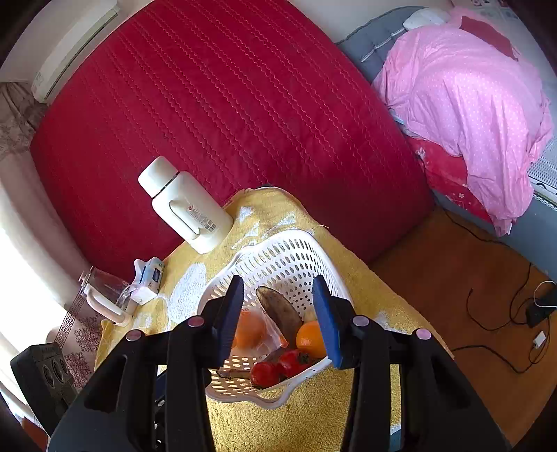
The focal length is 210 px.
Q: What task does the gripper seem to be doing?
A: It seems to be reaching into a white basket to pick up or place a piece of produce.
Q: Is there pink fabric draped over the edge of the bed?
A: Yes, there is.
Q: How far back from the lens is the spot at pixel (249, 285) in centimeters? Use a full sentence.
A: Looking through the camera, the spot at pixel (249, 285) is about 27.0 centimeters away.
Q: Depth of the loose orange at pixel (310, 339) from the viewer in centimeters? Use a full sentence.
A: Looking through the camera, the loose orange at pixel (310, 339) is about 17.1 centimeters away.
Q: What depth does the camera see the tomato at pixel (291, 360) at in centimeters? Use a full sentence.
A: The estimated depth of the tomato at pixel (291, 360) from the camera is 15.5 centimeters.
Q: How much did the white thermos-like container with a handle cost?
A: The photo can't tell.
